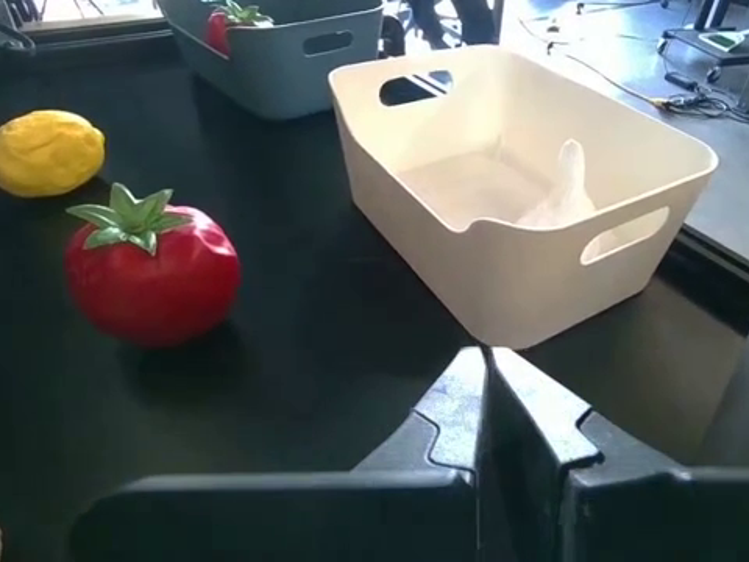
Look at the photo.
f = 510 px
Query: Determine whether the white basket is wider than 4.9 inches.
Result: yes
